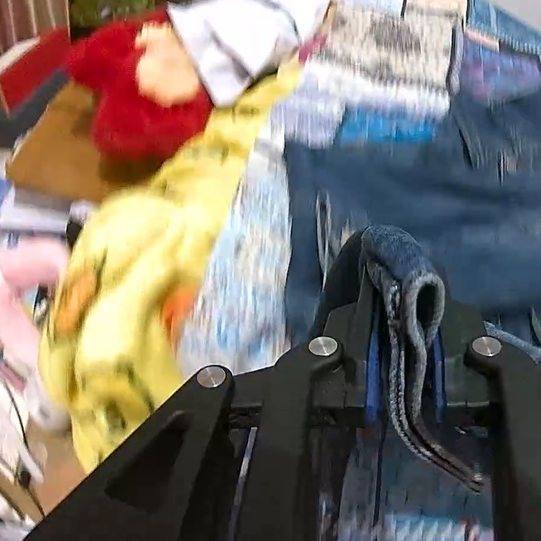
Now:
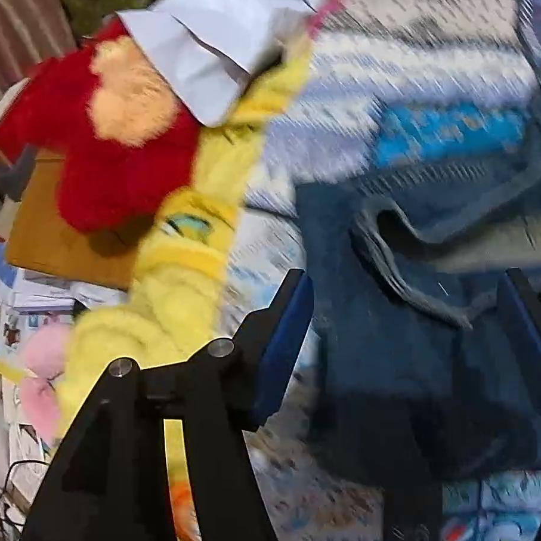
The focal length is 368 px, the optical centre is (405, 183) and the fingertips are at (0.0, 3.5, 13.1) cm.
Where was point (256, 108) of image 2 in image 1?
[258, 98]
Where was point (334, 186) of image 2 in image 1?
[309, 148]
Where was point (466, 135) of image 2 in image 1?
[398, 133]
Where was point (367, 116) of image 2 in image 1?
[335, 112]
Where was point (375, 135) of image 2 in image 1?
[340, 124]
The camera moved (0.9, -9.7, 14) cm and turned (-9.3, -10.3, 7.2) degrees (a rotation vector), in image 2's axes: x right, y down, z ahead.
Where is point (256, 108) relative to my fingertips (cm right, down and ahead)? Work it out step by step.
Same point in image 1: (258, 98)
Lens distortion: too large to triangulate
Depth by eye ≈ 33.0 cm
Right of the camera ≈ -14.4 cm
Down from the camera ≈ -7.3 cm
From the fingertips = (right, down, depth) - fingertips = (-14.4, -7.3, 33.0) - (0.0, 3.5, 13.1) = (-14.4, -10.8, 19.9) cm
Between the fingers? no
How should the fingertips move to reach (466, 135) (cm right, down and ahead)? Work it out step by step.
Same point in image 1: (398, 133)
Lens distortion: small
Without the rotation = (398, 133) rotated by (9.3, 10.3, -7.2) degrees = (455, 66)
Parallax in y = 66 - 135 = -69 px
Pixels from centre = 66 - 183 = -117 px
Depth = (focal length · move down - pixels from centre · move ahead) / parallax = (368 · (-9.7) - (-117) · 14) / (-69) = (-3569.6 - (-1638)) / (-69) = -1931.6 / (-69) = 28.0 cm
Right of the camera ≈ 4.8 cm
Down from the camera ≈ -3.7 cm
From the fingertips = (right, down, depth) - fingertips = (4.8, -3.7, 28.0) - (0.0, 3.5, 13.1) = (4.8, -7.2, 14.9) cm
Between the fingers? no
